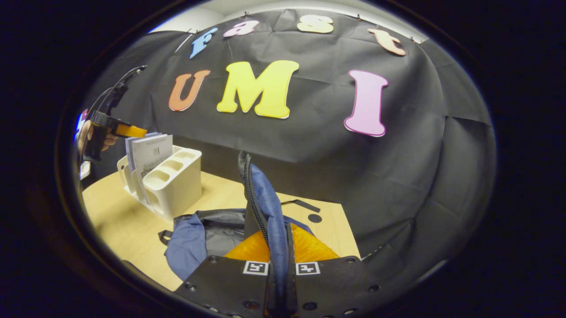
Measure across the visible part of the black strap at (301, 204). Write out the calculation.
Actual size ≈ 14.7 cm
Edge pixels: (286, 201), (320, 208)
Size in pixels = √((320 - 286)² + (208 - 201)²) = 35 px
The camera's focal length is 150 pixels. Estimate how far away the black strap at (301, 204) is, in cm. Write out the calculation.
Distance = focal length · actual size / size in pixels = 150 · 14.7 / 35 = 63.0 cm
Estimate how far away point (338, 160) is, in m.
0.52
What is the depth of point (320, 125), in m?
0.48
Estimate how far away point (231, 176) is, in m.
0.67
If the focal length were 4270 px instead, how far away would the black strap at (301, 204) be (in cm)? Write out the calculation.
Distance = focal length · actual size / size in pixels = 4270 · 14.7 / 35 = 1793.4 cm
